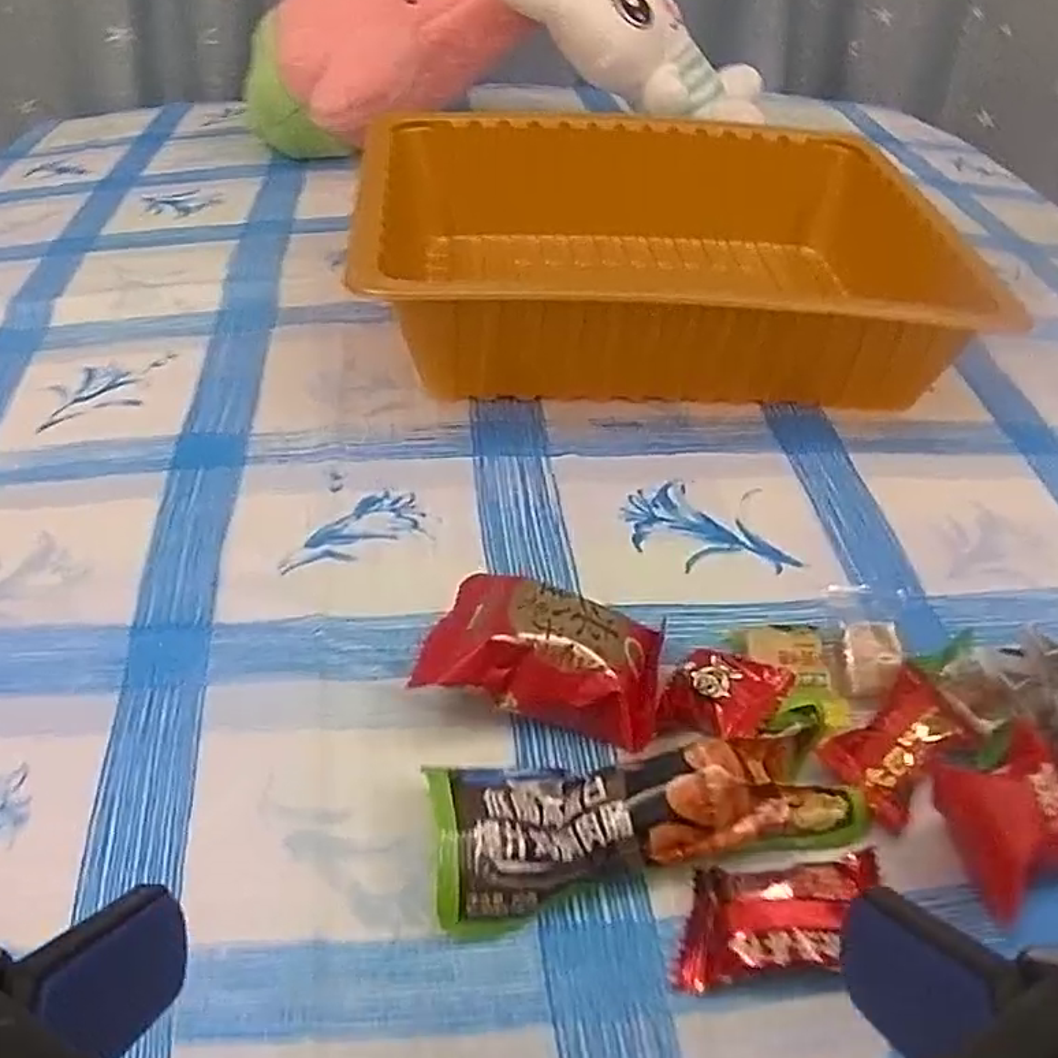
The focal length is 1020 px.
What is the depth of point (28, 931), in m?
0.230
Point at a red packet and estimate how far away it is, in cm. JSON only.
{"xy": [555, 655], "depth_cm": 26.8}
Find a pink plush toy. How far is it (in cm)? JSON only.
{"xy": [365, 38], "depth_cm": 53.8}
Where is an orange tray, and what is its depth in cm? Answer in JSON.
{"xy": [540, 254], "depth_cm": 49.9}
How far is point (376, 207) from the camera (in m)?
0.391
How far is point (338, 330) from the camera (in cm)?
44.4
